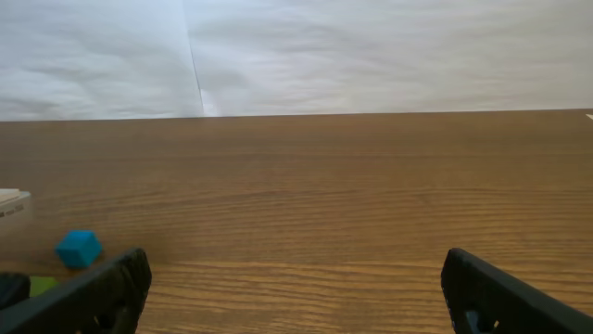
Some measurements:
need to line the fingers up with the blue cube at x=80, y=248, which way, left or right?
left
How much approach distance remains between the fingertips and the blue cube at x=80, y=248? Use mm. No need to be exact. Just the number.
157
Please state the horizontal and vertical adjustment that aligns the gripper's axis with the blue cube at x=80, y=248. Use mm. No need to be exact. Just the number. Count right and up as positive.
[-224, -143]
